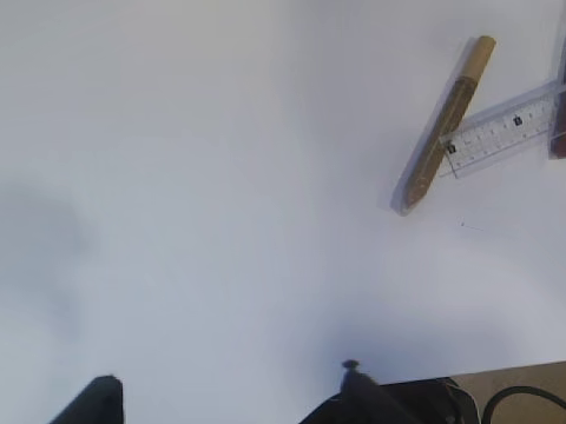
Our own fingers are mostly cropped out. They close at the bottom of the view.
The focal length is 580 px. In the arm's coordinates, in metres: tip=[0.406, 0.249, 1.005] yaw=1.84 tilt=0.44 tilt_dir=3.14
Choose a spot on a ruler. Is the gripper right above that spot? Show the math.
Ruler: pixel (495, 134)
Going straight down, the gripper lands at: (174, 336)
Offset right in the image ≈ 0.212 m
Offset up in the image ≈ 0.136 m
Image right, in the arm's axes = (cos(yaw), sin(yaw)) = (cos(1.84), sin(1.84)) = (-0.266, 0.964)
Image up, in the arm's axes = (-sin(yaw), cos(yaw)) = (-0.964, -0.266)
Move = offset right * image right + offset up * image up = 0.212 * (-0.266, 0.964) + 0.136 * (-0.964, -0.266) = (-0.187, 0.168) m
New position = tip + move = (0.406, 0.249) + (-0.187, 0.168) = (0.219, 0.417) m
Distance to move = sqrt((-0.187)^2 + 0.168^2) = 0.251 m
Lined up (within 0.02 m)? 0.251 >= 0.02, so no
